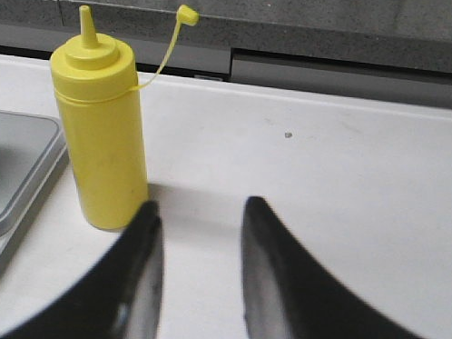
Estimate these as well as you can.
Query: Need depth of the bottle near (93,74) from the camera. No need to be exact. Say it as you would aloud.
Result: three hundred five millimetres
Query: The bottle near (93,74): how wide? No need to be exact. Say it as you would aloud.
Result: fifty-six millimetres
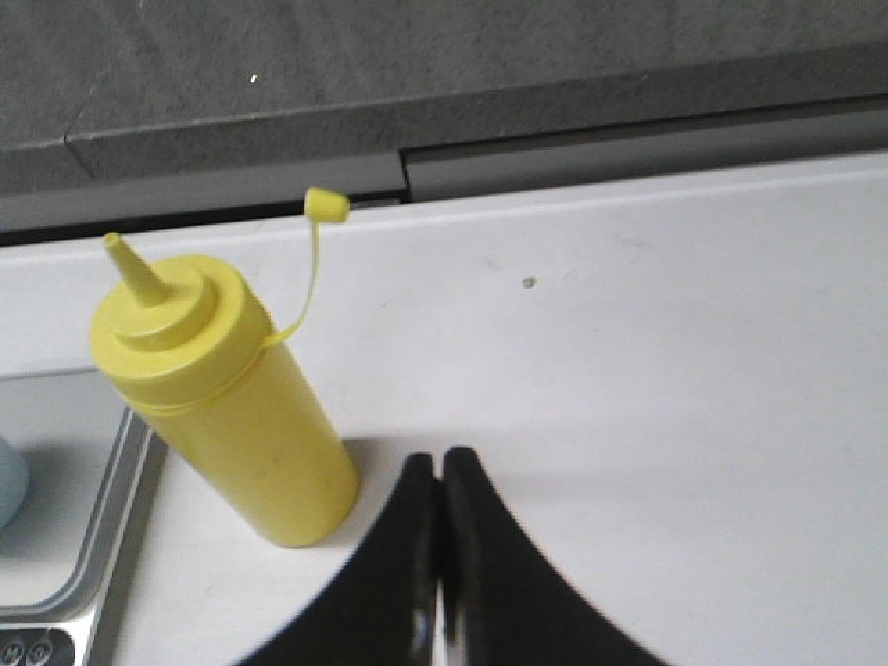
Query: Need depth of the scale near (70,547) from the camera. No need to be exact. Say it as you would aloud.
Result: three hundred thirty-nine millimetres
